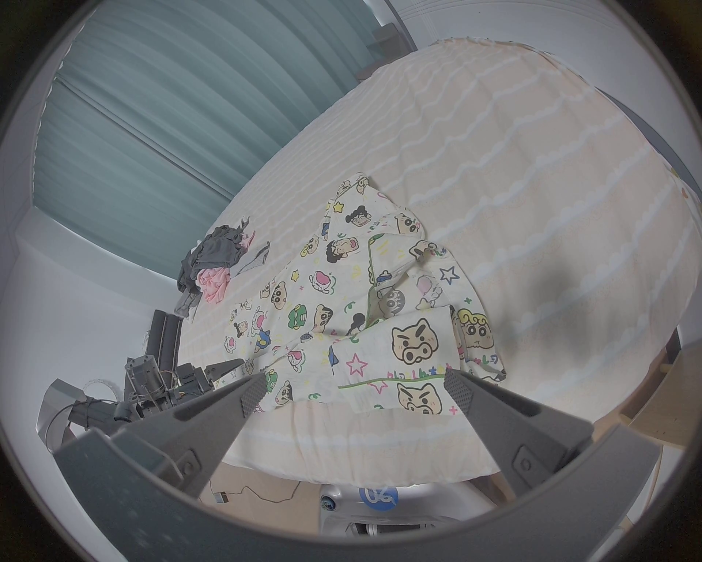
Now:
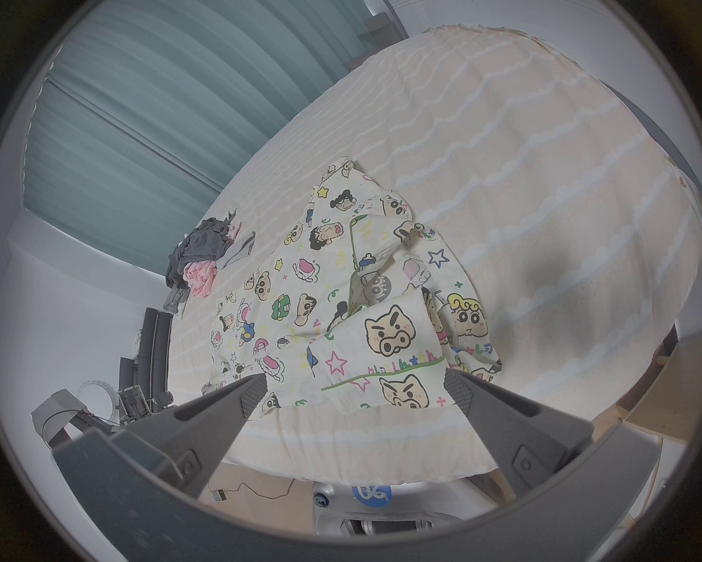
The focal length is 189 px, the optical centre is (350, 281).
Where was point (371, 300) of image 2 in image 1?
[386, 313]
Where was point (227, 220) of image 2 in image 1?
[240, 228]
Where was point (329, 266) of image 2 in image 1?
[345, 279]
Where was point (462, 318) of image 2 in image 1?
[471, 332]
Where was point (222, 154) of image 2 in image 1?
[233, 162]
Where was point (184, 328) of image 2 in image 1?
[195, 332]
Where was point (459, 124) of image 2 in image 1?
[469, 143]
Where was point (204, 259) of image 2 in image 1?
[218, 266]
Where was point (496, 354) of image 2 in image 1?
[501, 364]
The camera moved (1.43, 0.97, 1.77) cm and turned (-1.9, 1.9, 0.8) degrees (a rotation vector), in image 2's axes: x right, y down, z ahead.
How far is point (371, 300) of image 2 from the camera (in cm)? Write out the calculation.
In image 1: (386, 313)
Lens distortion: small
With the camera's turn undone = (386, 313) rotated by (1.9, -1.9, -0.8) degrees = (380, 306)
Parallax in x = 380 - 371 = 9 px, too small to triangulate
Estimated depth ≈ 23.7 cm
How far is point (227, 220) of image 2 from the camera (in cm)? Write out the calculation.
In image 1: (240, 228)
Lens distortion: too large to triangulate
Estimated depth ≈ 68.6 cm
